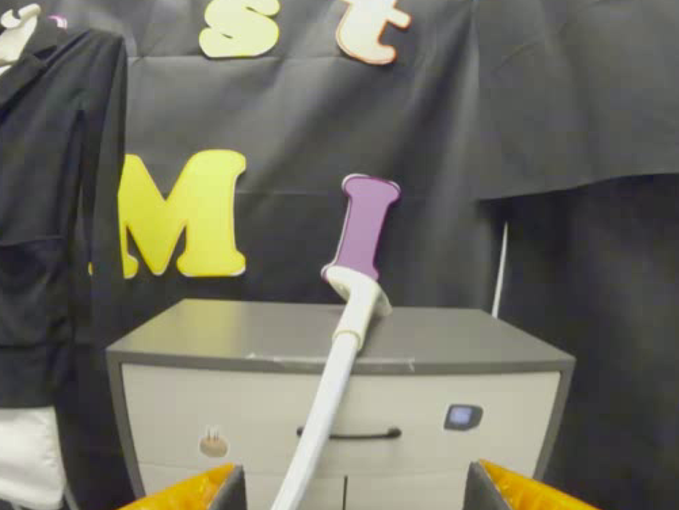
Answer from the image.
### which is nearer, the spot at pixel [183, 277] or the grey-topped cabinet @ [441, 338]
The grey-topped cabinet @ [441, 338].

